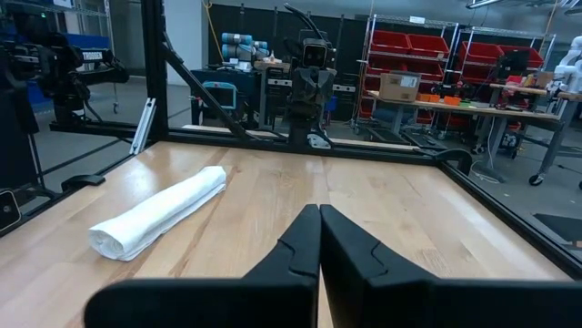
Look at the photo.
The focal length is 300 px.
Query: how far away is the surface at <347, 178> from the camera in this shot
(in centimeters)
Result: 62.1
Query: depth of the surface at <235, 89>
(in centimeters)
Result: 203.5
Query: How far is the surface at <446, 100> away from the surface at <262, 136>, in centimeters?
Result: 255.9
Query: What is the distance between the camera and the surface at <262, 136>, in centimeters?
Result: 77.4
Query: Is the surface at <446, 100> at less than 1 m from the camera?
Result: No.
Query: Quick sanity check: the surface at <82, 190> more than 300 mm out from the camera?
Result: Yes.
